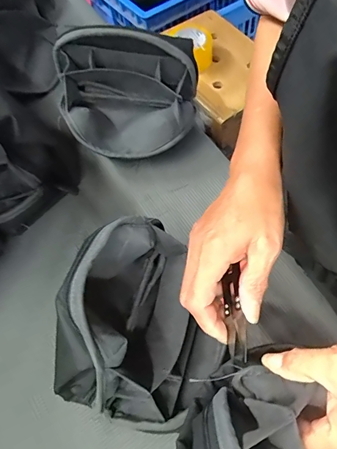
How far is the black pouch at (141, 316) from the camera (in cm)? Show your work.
Edges: (139, 215), (139, 430)
Real span ≈ 18.7 cm
Span in the image = 430 - 215 = 215 px
Focal length ≈ 370 px
Distance from the camera = focal length · real span / span in the image = 370 · 18.7 / 215 = 32.2 cm
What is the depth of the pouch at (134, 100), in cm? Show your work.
Edges: (59, 88), (196, 88)
Real span ≈ 16.8 cm
Span in the image = 196 - 59 = 137 px
Distance from the camera = focal length · real span / span in the image = 370 · 16.8 / 137 = 45.4 cm
